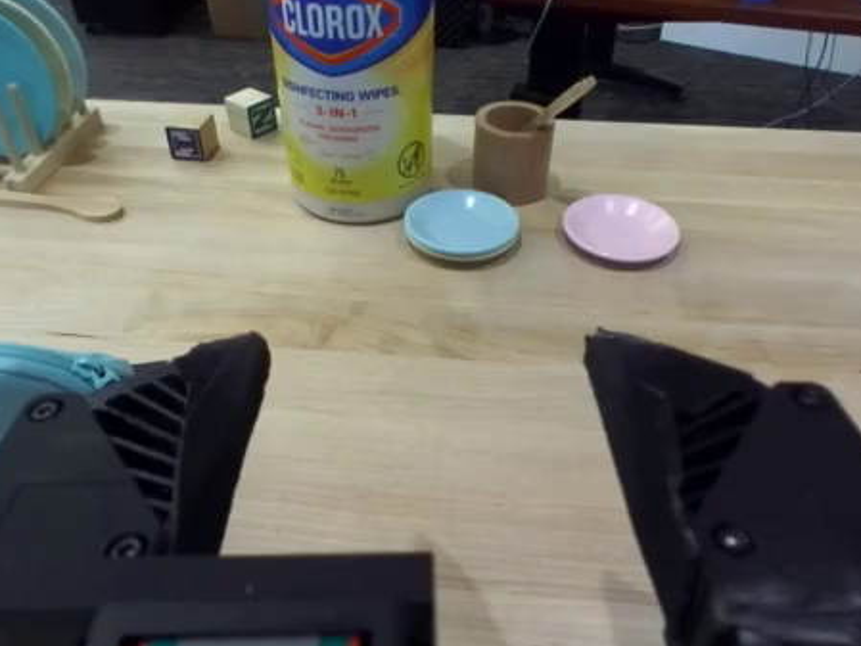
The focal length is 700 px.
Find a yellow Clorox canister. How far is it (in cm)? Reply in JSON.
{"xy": [351, 22], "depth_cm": 41.0}
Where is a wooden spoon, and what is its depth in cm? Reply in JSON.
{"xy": [96, 209], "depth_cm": 50.9}
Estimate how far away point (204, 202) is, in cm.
52.7
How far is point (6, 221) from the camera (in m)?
0.506
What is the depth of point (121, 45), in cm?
317.4
